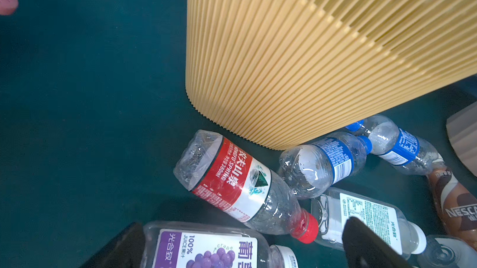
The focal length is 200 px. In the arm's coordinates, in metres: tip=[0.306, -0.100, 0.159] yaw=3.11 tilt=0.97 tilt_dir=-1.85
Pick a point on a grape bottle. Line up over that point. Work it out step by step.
Grape bottle: pixel (207, 251)
Spot straight below the gripper: (198, 226)
Error right in the picture ≈ 0.009 m
Error up in the picture ≈ -0.019 m
Picture right, in the arm's axes = (cos(yaw), sin(yaw)) = (cos(3.11), sin(3.11)) = (-1.000, 0.032)
Picture up, in the arm's axes = (-sin(yaw), cos(yaw)) = (-0.032, -1.000)
Move = error right × picture right + error up × picture up = 0.009 × (-1.000, 0.032) + (-0.019) × (-0.032, -1.000) = (-0.008, 0.019) m
Target = tip + move = (0.306, -0.100) + (-0.008, 0.019) = (0.298, -0.081) m
Distance to move = √((-0.008)² + 0.019²) = 0.021 m
Already lined up (within 0.02 m)? 0.021 ≥ 0.02, so no
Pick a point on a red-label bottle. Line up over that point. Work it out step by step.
Red-label bottle: pixel (235, 181)
Spot straight below the gripper: (198, 226)
Error right in the picture ≈ 0.026 m
Error up in the picture ≈ 0.035 m
Picture right, in the arm's axes = (cos(yaw), sin(yaw)) = (cos(3.11), sin(3.11)) = (-1.000, 0.032)
Picture up, in the arm's axes = (-sin(yaw), cos(yaw)) = (-0.032, -1.000)
Move = error right × picture right + error up × picture up = 0.026 × (-1.000, 0.032) + 0.035 × (-0.032, -1.000) = (-0.027, -0.034) m
Target = tip + move = (0.306, -0.100) + (-0.027, -0.034) = (0.279, -0.134) m
Distance to move = √((-0.027)² + (-0.034)²) = 0.043 m
Already lined up (within 0.02 m)? 0.043 ≥ 0.02, so no
